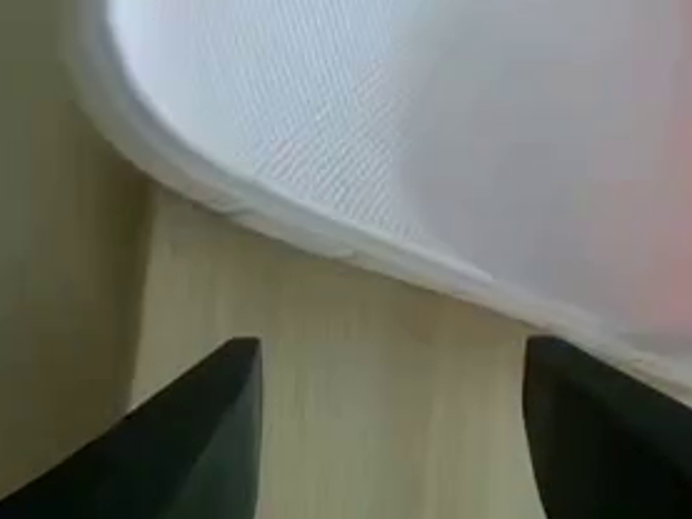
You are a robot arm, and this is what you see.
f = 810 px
What's the camera's distance to the spot at (166, 163)? [centimeters] Round it.
Maybe 14 cm.
Tell me the distance from the viewpoint to the spot at (71, 220). [centimeters] Round it.
That's 19 cm.
How far off is the spot at (203, 402) from whoever took this picture? [centimeters] Round it.
Its depth is about 8 cm.
Estimate how far from the lens the spot at (251, 21) is. [centimeters] Round it.
14 cm from the camera.
